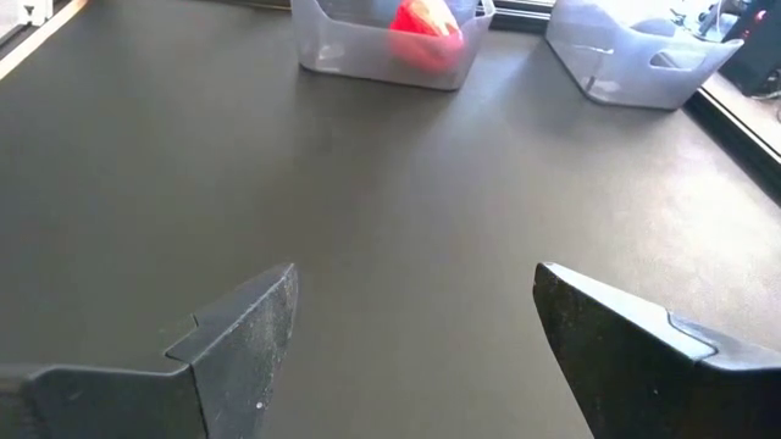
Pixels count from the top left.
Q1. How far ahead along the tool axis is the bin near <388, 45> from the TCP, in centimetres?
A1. About 29.6 cm.

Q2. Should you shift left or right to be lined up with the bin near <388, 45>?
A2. left

